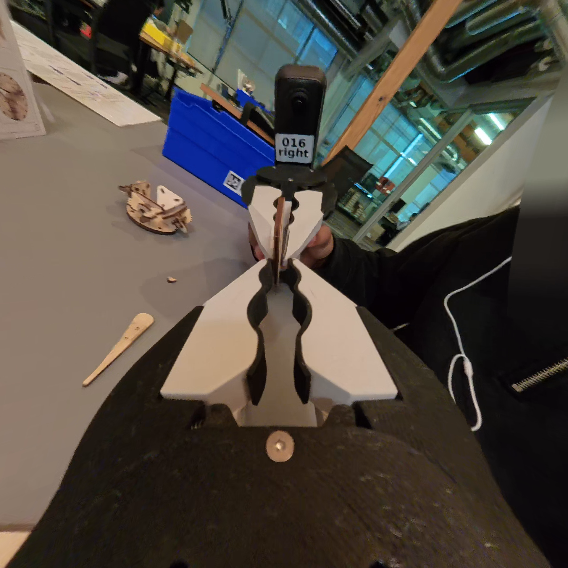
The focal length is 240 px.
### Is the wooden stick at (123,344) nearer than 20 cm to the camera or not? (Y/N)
Y

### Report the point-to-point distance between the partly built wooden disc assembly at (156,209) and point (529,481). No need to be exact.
I get 40 cm.

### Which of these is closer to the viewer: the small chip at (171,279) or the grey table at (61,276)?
That's the grey table.

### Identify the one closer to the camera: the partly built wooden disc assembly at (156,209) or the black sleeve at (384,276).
The partly built wooden disc assembly is nearer the lens.

